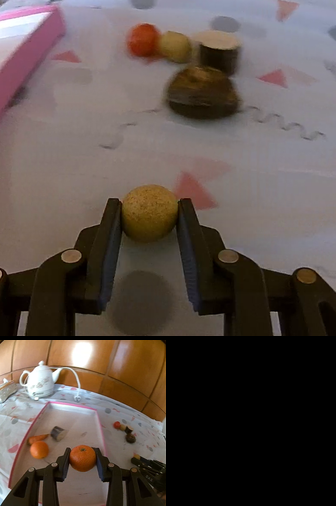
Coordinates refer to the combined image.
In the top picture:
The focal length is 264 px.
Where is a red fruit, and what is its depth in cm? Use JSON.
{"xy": [143, 38], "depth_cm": 20.6}
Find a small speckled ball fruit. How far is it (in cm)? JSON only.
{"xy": [150, 212], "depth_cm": 10.5}
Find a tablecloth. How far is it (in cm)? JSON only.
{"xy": [305, 179], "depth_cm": 13.5}
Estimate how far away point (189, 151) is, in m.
0.154
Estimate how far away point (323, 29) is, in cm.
22.7
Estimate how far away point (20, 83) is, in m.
0.201
